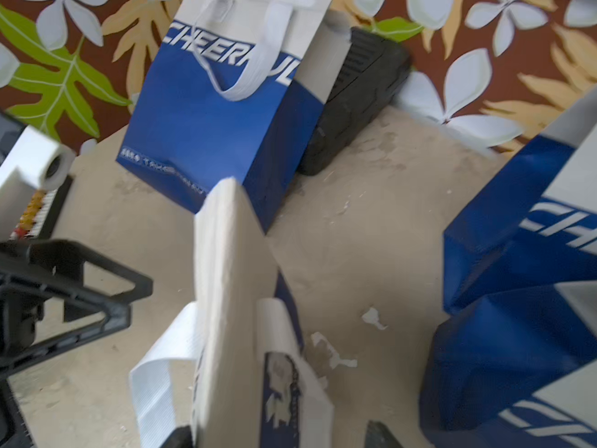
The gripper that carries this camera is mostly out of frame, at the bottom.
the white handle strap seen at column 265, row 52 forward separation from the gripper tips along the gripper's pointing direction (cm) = 32.2
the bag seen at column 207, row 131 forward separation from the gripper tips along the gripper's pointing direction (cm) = 31.5
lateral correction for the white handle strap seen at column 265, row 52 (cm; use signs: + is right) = -1.6
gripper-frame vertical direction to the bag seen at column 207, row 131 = up
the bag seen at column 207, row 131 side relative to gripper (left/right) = left
